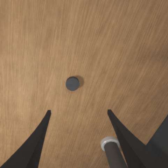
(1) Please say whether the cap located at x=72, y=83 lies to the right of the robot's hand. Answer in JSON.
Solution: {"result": false}
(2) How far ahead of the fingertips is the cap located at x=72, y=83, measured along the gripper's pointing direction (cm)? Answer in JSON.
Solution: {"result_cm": 20.1}
